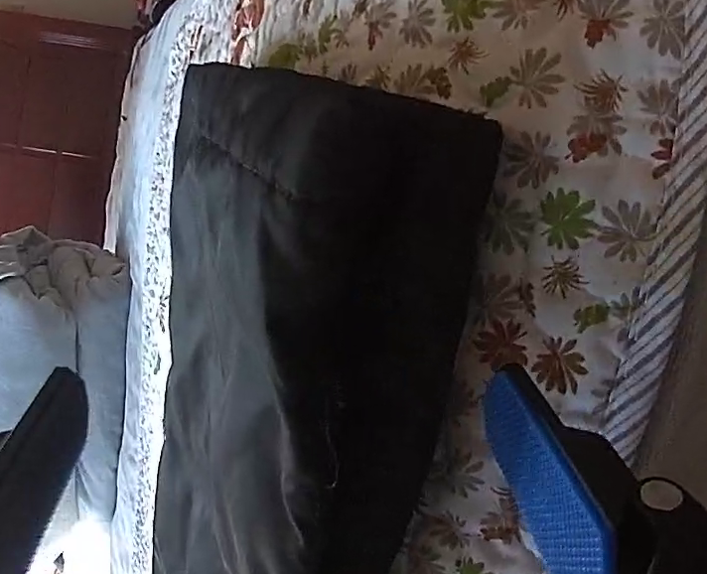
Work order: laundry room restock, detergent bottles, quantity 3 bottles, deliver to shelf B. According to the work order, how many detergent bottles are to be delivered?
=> 3 bottles
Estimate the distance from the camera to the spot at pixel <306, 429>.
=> about 14.4 cm
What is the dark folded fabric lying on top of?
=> a floral bedspread
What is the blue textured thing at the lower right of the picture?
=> a gripper finger
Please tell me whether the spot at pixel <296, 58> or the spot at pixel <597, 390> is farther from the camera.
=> the spot at pixel <296, 58>
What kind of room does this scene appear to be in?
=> a bedroom
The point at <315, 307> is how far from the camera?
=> about 14.0 cm
